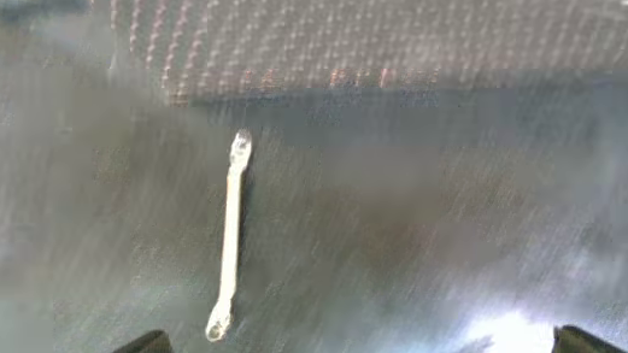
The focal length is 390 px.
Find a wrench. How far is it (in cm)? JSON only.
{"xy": [221, 318], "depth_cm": 37.6}
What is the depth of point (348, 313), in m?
0.35
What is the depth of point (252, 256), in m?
0.39
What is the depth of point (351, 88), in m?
0.41
